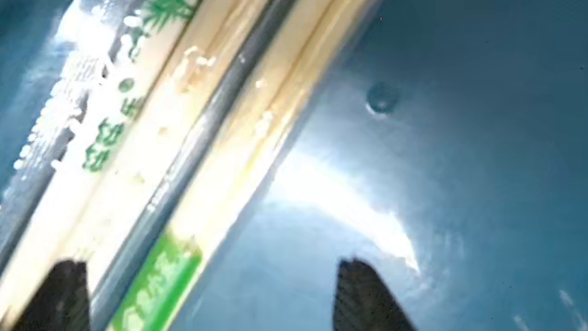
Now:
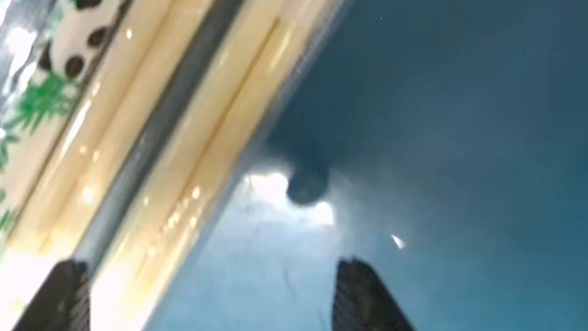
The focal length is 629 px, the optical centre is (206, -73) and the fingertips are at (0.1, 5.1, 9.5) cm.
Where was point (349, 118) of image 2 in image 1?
[420, 41]
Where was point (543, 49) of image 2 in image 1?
out of view
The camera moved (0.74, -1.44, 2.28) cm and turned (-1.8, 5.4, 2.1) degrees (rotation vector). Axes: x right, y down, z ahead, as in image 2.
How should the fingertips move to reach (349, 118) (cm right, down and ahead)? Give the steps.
In image 1: (420, 41)
Lens distortion: small
With the camera's turn undone = (420, 41) rotated by (1.8, -5.4, -2.1) degrees = (358, 11)
Disparity in y = 11 − 118 = -107 px
Pixels from centre = 11 − (-73) = 84 px
Depth = (focal length × move down − pixels from centre × move ahead) / disparity = (629 × (-1.44) − 84 × 2.28) / (-107) = (-905.76 − 191.52) / (-107) = -1097.28 / (-107) = 10.3 cm
Right of the camera ≈ 2.3 cm
Down from the camera ≈ 2.9 cm
Offset = (right, down, depth) − fingertips = (2.3, 2.9, 10.3) − (0.1, 5.1, 9.5) = (2.2, -2.2, 0.8) cm
Is that point where the fingertips would close? no
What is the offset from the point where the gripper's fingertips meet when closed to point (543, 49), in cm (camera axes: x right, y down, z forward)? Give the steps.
In image 1: out of view, so can't triangulate
Depth ≈ 10.1 cm
Right of the camera ≈ 5.4 cm
Down from the camera ≈ 1.8 cm
Offset = (right, down, depth) − fingertips = (5.4, 1.8, 10.1) − (0.1, 5.1, 9.5) = (5.3, -3.3, 0.6) cm
Is that point where the fingertips would close? no
